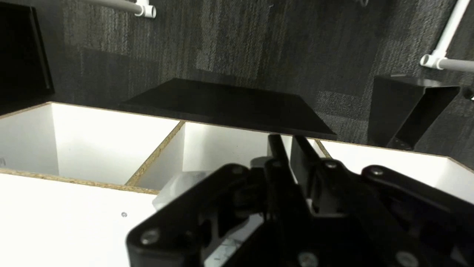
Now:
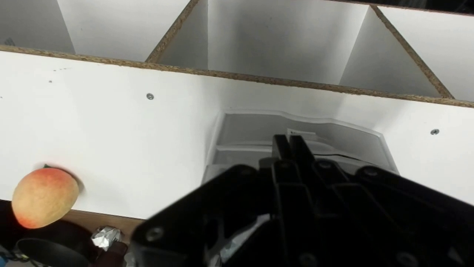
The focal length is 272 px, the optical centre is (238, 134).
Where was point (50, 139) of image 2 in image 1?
[15, 257]
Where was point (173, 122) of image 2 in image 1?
hidden
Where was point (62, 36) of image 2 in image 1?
[50, 157]
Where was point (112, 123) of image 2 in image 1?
[83, 240]
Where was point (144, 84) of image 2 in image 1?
[121, 204]
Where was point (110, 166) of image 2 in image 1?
out of view
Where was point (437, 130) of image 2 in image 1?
hidden
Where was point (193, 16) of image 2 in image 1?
[171, 146]
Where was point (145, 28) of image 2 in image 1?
[128, 152]
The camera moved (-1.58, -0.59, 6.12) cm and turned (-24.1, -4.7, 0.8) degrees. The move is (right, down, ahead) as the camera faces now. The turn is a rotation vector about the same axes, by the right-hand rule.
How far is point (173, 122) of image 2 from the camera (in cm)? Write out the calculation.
Match in image 1: hidden, so can't triangulate
Depth: about 30.8 cm
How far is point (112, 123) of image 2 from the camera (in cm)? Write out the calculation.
Match in image 1: (83, 240)
Lens distortion: small
Without the rotation = (83, 240) rotated by (24.1, 4.7, -0.8) degrees = (121, 121)
Disparity in x = 121 - 112 = 9 px, too small to triangulate
Depth: about 31.9 cm
